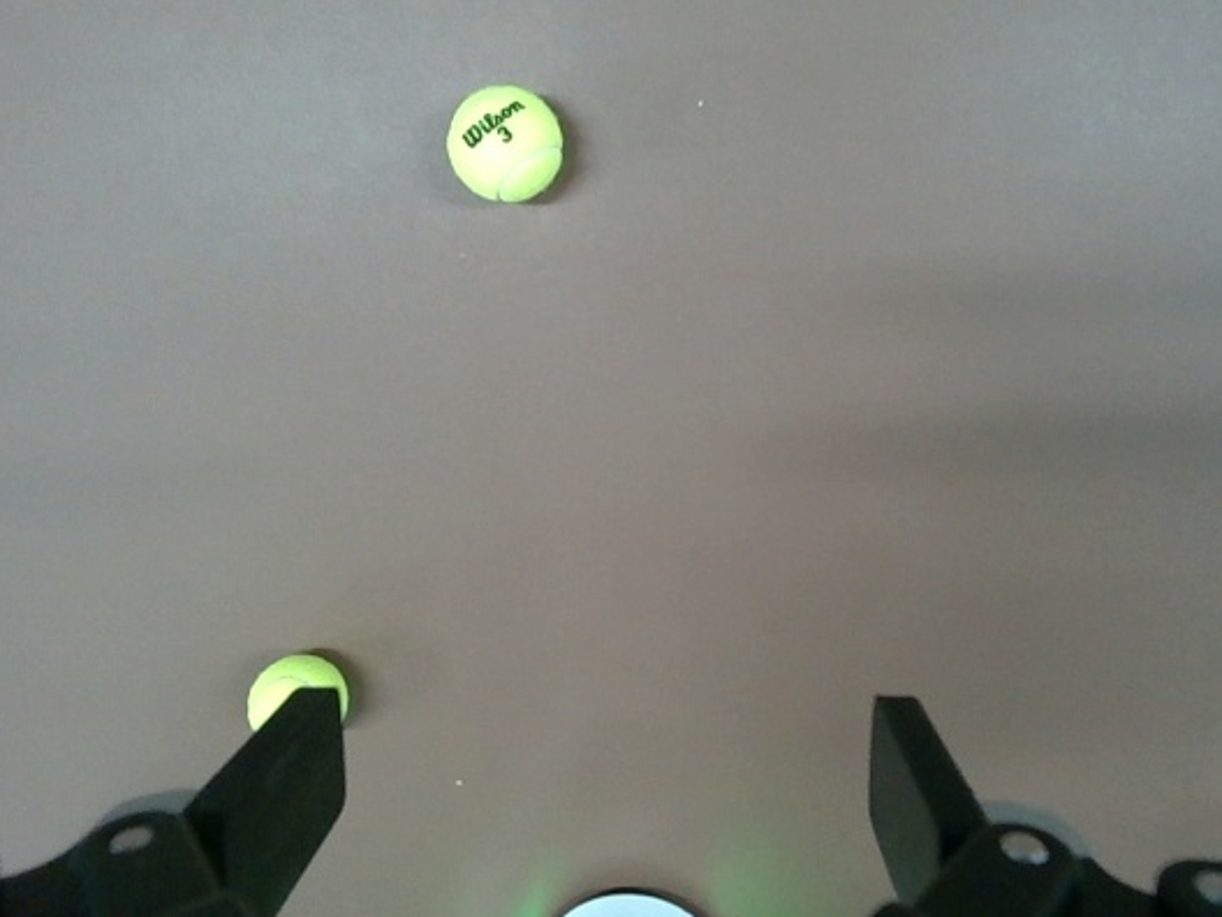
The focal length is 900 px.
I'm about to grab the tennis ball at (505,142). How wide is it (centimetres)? Around 6.7 cm, I'd say.
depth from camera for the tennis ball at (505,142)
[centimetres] It's roughly 51.9 cm from the lens.
